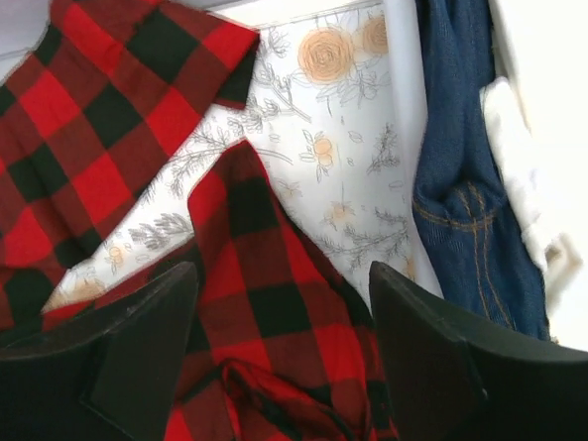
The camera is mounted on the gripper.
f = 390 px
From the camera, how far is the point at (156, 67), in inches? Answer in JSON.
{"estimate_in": 10.5}
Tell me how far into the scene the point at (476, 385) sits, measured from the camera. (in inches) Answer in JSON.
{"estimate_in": 2.7}
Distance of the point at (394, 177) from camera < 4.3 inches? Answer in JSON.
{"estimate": false}
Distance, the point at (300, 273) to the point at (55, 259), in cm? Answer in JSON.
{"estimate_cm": 18.7}
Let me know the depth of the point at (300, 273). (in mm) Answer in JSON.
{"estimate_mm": 276}
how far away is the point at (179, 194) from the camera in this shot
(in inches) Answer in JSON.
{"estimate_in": 11.3}
